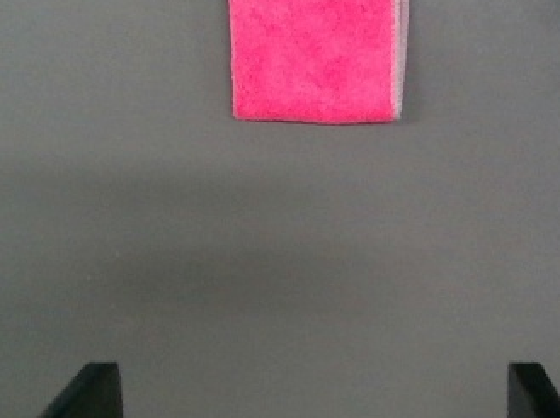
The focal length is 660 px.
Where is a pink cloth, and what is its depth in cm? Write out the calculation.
Location: (319, 14)
Edge pixels: (233, 33), (406, 35)
Size in pixels = sqrt((406 - 233)**2 + (35 - 33)**2) = 173 px
Actual size ~ 12.1 cm
Depth = focal length * actual size / size in pixels = 660 * 12.1 / 173 = 46.2 cm
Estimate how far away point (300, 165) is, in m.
0.490
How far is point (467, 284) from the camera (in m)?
0.497
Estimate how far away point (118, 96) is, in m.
0.490
